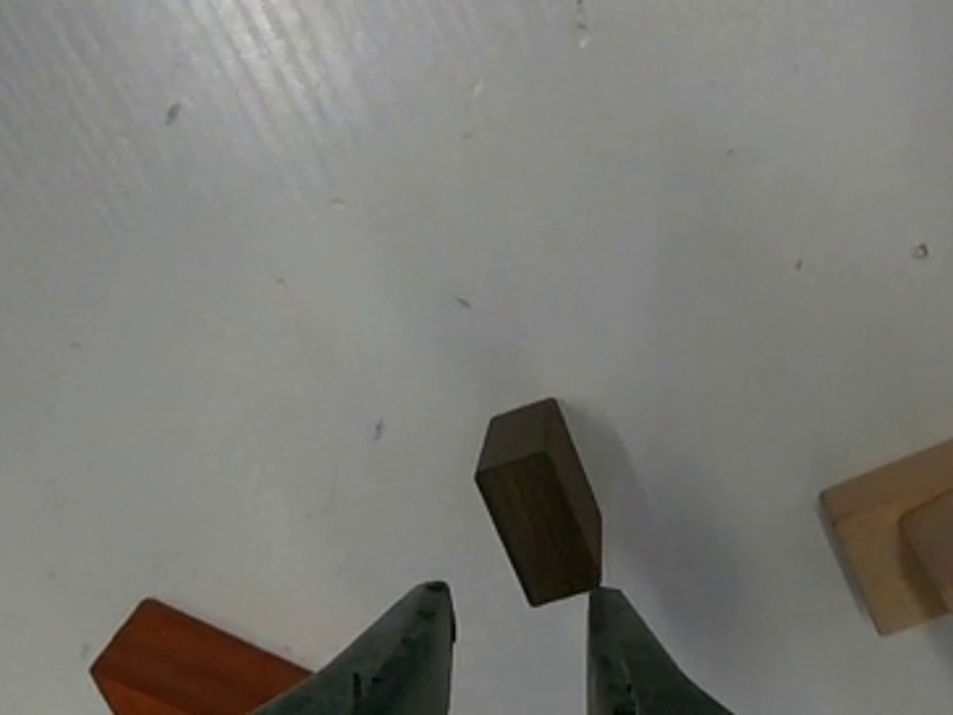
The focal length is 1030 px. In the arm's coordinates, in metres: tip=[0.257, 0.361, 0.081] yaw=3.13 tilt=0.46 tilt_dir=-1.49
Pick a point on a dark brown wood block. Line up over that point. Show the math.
Dark brown wood block: pixel (535, 485)
Spot straight below the gripper: (536, 489)
Offset right in the image ~ -0.001 m
Offset up in the image ~ 0.000 m
Image right, in the arm's axes = (cos(yaw), sin(yaw)) = (cos(3.13), sin(3.13)) = (-1.000, 0.012)
Image up, in the arm's axes = (-sin(yaw), cos(yaw)) = (-0.012, -1.000)
Move = offset right * image right + offset up * image up = -0.001 * (-1.000, 0.012) + 0.000 * (-0.012, -1.000) = (0.001, 0.000) m
New position = tip + move = (0.257, 0.361) + (0.001, 0.000) = (0.258, 0.361) m
Distance to move = sqrt(0.001**2 + 0.000**2) = 0.001 m
Lined up to begin with (within 0.02 m)? 0.001 < 0.02, so yes
